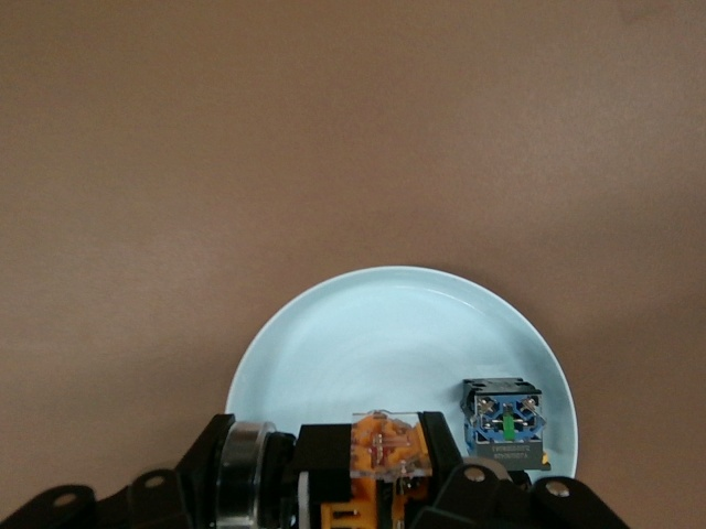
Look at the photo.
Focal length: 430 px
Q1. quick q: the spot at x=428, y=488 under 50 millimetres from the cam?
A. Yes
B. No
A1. B. No

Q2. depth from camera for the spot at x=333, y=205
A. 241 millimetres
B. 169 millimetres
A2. A. 241 millimetres

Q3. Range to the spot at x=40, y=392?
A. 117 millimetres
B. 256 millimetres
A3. B. 256 millimetres

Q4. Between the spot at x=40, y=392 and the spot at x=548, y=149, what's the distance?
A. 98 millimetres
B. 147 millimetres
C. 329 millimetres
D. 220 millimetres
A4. C. 329 millimetres

